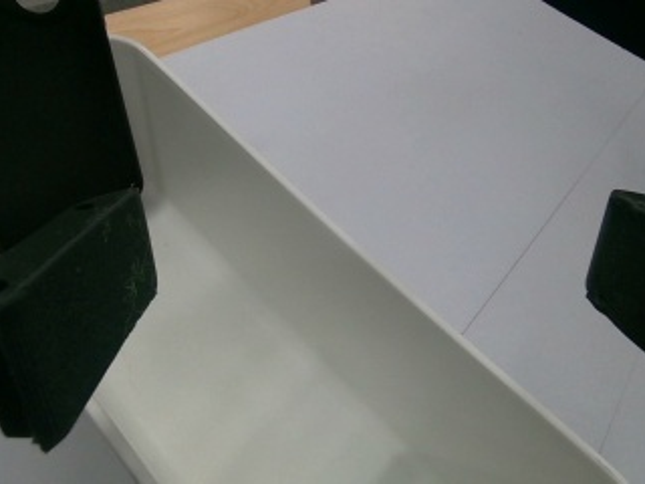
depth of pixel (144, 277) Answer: 8.9 centimeters
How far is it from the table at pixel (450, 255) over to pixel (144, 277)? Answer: 22.8 centimeters
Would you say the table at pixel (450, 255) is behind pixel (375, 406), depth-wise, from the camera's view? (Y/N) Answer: Y
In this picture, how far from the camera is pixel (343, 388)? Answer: 21.4 centimeters
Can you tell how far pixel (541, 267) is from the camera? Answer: 29.1 centimeters
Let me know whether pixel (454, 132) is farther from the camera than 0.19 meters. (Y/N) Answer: Y
